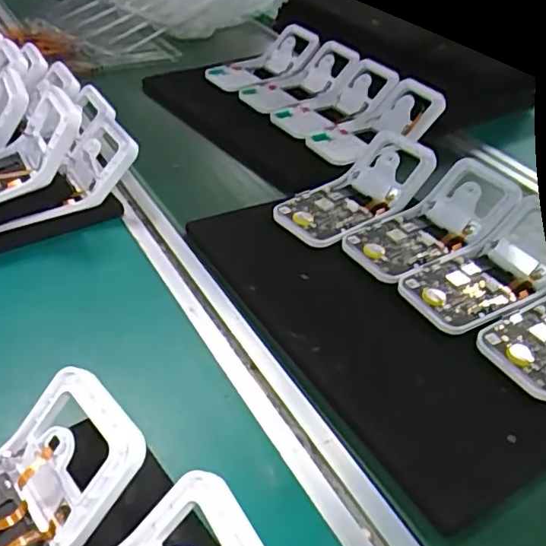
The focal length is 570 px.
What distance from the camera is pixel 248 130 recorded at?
0.756 m

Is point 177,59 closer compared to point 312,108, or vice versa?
point 312,108

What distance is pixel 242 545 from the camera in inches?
10.31

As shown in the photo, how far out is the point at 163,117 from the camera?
749 millimetres

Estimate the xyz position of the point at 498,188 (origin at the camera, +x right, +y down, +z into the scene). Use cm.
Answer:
(21.8, -8.1, 54.9)

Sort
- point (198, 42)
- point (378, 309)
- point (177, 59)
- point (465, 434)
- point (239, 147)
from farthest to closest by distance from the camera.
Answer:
point (198, 42) > point (177, 59) > point (239, 147) > point (378, 309) > point (465, 434)

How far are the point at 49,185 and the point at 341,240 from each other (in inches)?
10.73

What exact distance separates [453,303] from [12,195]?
392mm

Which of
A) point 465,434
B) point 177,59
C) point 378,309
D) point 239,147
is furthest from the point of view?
point 177,59

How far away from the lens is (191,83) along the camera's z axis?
2.835 feet

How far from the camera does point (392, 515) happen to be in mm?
343

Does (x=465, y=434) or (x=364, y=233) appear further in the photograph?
(x=364, y=233)

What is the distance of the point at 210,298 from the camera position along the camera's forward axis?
476 millimetres

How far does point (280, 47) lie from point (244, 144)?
0.254m

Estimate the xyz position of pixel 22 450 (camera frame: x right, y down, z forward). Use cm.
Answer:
(-14.6, 10.3, 33.1)

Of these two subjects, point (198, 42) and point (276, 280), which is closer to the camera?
point (276, 280)

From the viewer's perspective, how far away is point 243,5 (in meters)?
1.084

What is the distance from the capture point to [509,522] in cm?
34.4

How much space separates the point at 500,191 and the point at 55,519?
1.522ft

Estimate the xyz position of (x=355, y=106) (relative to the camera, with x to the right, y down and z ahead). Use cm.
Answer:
(11.6, -23.4, 79.9)

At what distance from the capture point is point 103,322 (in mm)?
469

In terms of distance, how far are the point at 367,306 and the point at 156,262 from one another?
0.190 meters

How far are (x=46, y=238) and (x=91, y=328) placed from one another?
0.118 metres
